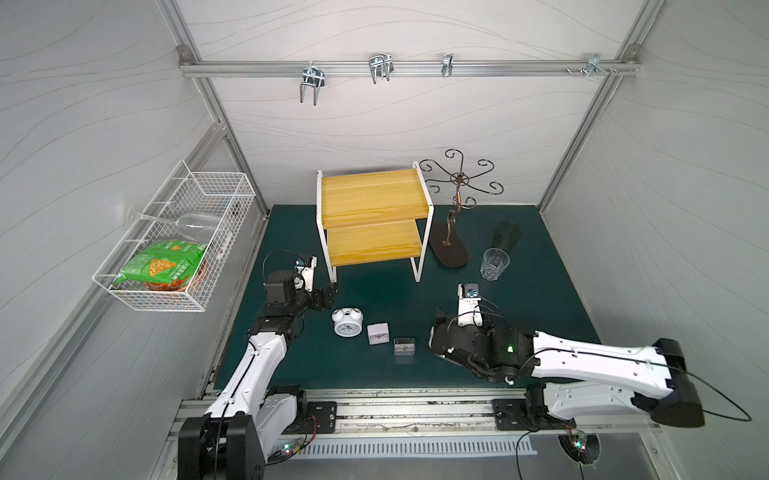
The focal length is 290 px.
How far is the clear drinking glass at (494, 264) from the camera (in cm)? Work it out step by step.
Physical span ≈ 11.3 cm
Edges: (491, 280), (498, 248)
Apparent span = √((498 − 491)² + (280 − 248)²) = 33 px
Distance from the camera = focal length × physical span ÷ apparent span = 290 × 11.3 ÷ 33 = 99.3 cm
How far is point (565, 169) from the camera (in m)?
1.10
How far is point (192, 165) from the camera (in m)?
0.79
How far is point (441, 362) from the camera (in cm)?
52.6
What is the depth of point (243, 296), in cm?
97.9
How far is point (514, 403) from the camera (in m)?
0.77
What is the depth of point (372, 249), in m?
0.90
